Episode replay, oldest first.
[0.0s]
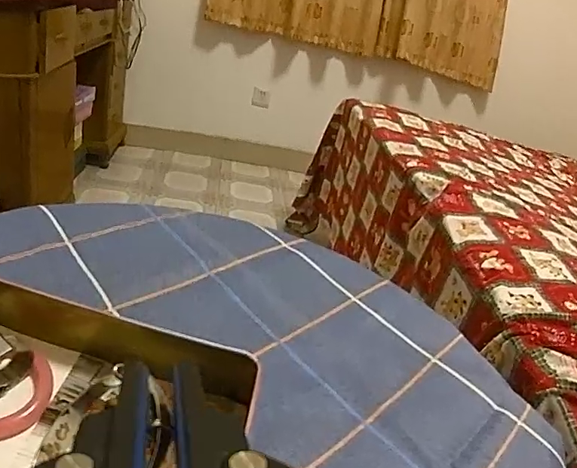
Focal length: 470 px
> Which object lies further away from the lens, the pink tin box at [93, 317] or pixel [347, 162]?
pixel [347, 162]
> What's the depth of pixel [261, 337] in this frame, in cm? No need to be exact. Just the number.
33
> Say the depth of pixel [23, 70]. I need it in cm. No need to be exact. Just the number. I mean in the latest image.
96
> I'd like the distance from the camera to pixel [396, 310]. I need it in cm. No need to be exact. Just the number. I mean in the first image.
40
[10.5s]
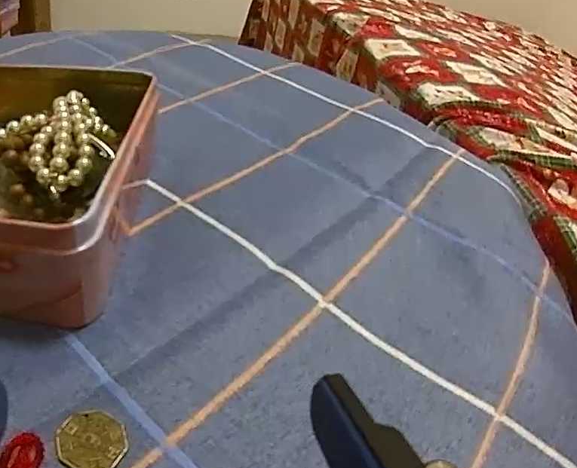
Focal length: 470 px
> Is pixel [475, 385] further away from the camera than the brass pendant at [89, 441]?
Yes
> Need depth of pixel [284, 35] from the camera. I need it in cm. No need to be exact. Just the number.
111
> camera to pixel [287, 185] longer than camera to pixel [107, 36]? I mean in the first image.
Yes
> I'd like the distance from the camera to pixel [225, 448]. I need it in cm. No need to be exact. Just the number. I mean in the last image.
14
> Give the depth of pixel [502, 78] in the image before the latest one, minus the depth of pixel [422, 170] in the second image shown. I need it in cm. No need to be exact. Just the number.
195
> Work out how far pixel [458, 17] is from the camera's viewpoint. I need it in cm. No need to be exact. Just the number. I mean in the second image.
131
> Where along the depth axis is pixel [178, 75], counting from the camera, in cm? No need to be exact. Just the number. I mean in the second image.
36
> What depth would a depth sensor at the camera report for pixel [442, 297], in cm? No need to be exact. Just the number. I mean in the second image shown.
21
